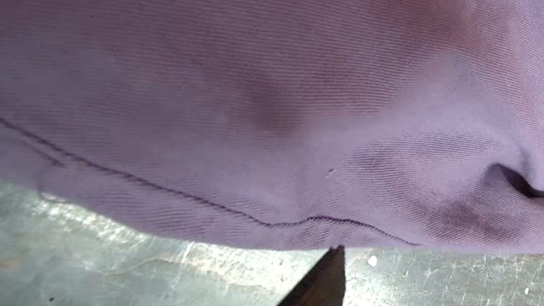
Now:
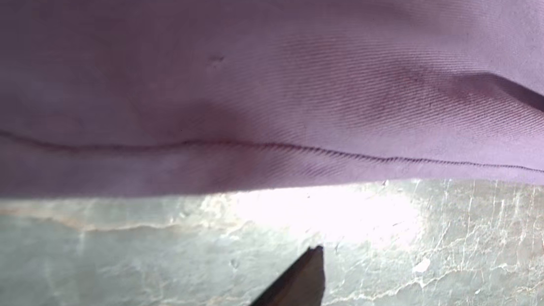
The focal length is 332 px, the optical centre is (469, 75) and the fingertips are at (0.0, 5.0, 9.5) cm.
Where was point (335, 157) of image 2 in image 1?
[382, 235]
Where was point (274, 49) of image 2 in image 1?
[362, 165]
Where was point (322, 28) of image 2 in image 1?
[390, 158]
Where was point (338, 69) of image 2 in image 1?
[395, 186]
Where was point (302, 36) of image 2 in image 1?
[379, 160]
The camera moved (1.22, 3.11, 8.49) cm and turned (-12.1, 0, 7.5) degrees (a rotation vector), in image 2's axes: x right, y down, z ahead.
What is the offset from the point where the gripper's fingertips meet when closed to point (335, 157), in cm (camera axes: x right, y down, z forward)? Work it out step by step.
In image 1: (382, 235)
Lens distortion: small
With the camera's turn undone = (382, 235) rotated by (12.1, 0, -7.5) degrees = (404, 165)
Shift in x = 404 - 335 = 69 px
Pixels from centre = 404 - 469 = -65 px
Depth = (focal length × move right - pixels from centre × move ahead) / shift = (332 × 1.22 - (-65) × 8.49) / 69 = (405.04 - (-551.85)) / 69 = 956.89 / 69 = 13.9 cm
Right of the camera ≈ -5.6 cm
Down from the camera ≈ 3.2 cm
Offset = (right, down, depth) - fingertips = (-5.6, 3.2, 13.9) - (0.0, 5.0, 9.5) = (-5.6, -1.8, 4.4) cm
Between the fingers? no
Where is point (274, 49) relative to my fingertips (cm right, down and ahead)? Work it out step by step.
In image 1: (362, 165)
Lens distortion: small
With the camera's turn undone = (362, 165) rotated by (12.1, 0, -7.5) degrees = (374, 106)
Shift in x = 374 - 274 = 100 px
Pixels from centre = 374 - 469 = -95 px
Depth = (focal length × move right - pixels from centre × move ahead) / shift = (332 × 1.22 - (-95) × 8.49) / 100 = (405.04 - (-806.55)) / 100 = 1211.59 / 100 = 12.1 cm
Right of the camera = (x - centre x) × depth / focal length = (274 - 469) × 12.1 / 332 = -7.1 cm
Down from the camera = (y - centre y) × depth / focal length = (49 - 75) × 12.1 / 332 = -0.9 cm
Offset = (right, down, depth) - fingertips = (-7.1, -0.9, 12.1) - (0.0, 5.0, 9.5) = (-7.1, -5.9, 2.6) cm
Between the fingers? no
